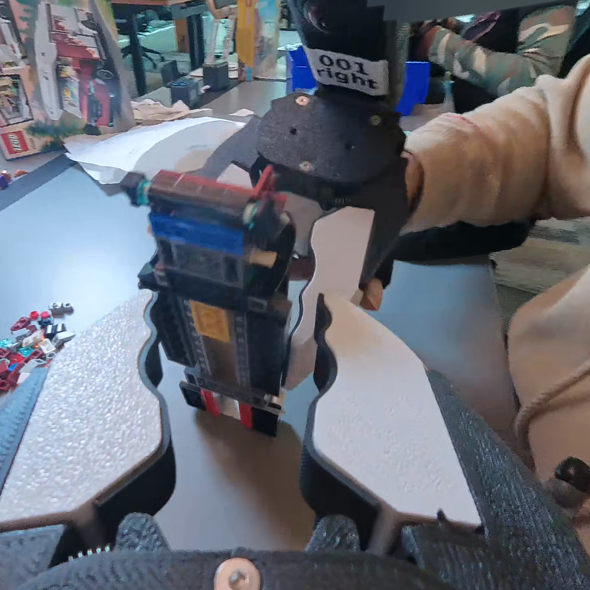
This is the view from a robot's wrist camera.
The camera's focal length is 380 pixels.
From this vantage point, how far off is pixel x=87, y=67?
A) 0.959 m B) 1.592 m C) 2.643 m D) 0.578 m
D) 0.578 m
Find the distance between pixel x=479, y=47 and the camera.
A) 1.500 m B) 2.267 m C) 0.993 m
C) 0.993 m
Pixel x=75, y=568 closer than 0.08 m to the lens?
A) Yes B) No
A) Yes
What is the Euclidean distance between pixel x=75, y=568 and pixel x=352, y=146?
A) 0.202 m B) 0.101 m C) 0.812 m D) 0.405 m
A) 0.202 m
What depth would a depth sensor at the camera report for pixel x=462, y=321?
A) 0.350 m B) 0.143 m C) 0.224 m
A) 0.350 m
